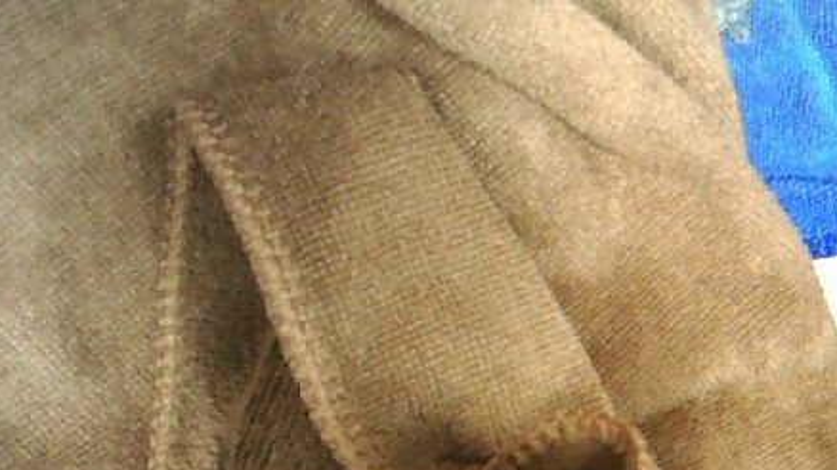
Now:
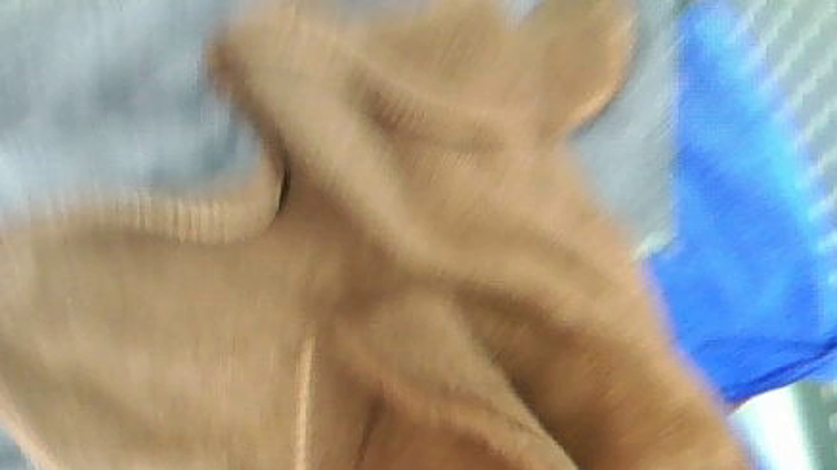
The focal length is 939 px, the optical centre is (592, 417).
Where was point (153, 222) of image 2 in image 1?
out of view
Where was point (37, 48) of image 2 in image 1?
out of view
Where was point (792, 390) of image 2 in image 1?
out of view
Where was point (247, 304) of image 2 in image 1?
[68, 40]
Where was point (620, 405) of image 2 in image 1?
[674, 263]
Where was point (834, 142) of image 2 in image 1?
out of view
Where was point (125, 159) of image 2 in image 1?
out of view
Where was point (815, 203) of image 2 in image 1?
out of view
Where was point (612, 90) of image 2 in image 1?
out of view
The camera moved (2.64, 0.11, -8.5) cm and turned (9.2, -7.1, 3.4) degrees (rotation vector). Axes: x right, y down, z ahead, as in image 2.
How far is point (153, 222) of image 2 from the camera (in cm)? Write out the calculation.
In image 1: out of view, so can't triangulate
Depth ≈ 23.6 cm
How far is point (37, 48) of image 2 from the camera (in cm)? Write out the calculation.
In image 1: out of view, so can't triangulate
Depth ≈ 24.2 cm
